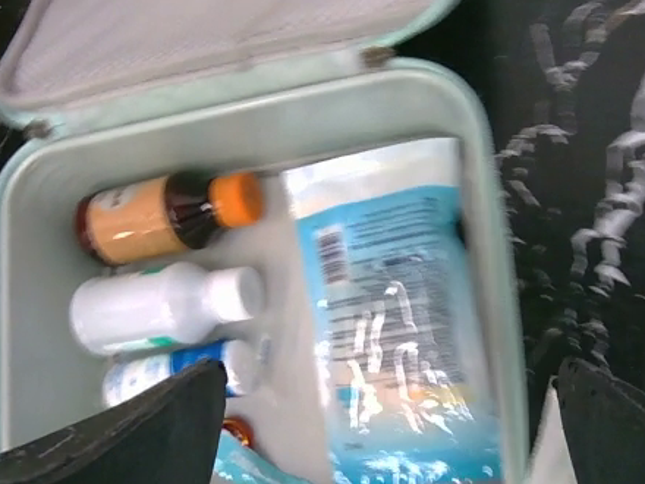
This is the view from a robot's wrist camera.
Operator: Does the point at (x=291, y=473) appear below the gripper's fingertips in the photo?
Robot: Yes.
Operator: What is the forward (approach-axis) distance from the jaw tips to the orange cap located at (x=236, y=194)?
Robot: Estimated 15.9cm.
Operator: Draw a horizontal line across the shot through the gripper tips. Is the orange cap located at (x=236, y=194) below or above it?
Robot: The orange cap located at (x=236, y=194) appears above the gripper tips in the shot.
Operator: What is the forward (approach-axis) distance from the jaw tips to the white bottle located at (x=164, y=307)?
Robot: Estimated 11.2cm.
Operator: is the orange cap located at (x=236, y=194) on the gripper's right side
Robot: no
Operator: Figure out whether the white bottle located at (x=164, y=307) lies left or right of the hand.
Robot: Looks like left.
